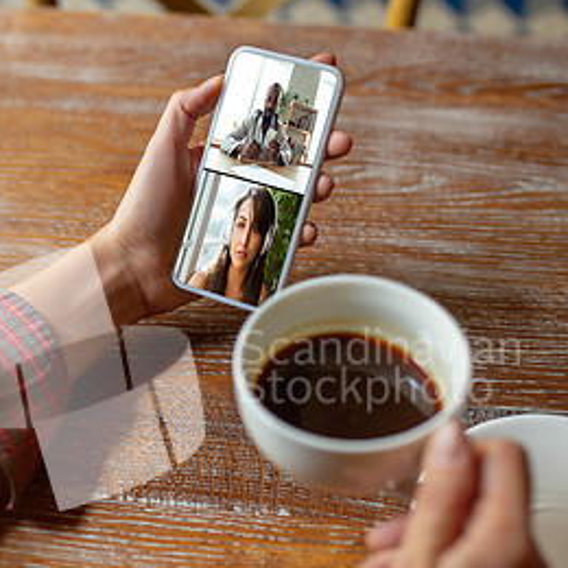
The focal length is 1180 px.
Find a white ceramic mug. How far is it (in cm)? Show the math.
Pixel: (350, 317)
Edges: (263, 453), (435, 302)
Apparent size = √((435 − 263)² + (453 − 302)²) = 229 px
Physical size ≈ 9.8 cm
Depth = focal length × physical size ÷ apparent size = 1180 × 9.8 ÷ 229 = 50.5 cm
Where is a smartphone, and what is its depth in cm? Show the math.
Pixel: (256, 175)
Edges: (221, 300), (293, 57)
Apparent size = √((293 − 221)² + (300 − 57)²) = 253 px
Physical size ≈ 12.9 cm
Depth = focal length × physical size ÷ apparent size = 1180 × 12.9 ÷ 253 = 60.2 cm
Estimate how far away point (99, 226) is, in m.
0.658
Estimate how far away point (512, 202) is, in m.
0.660
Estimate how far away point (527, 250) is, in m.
0.640
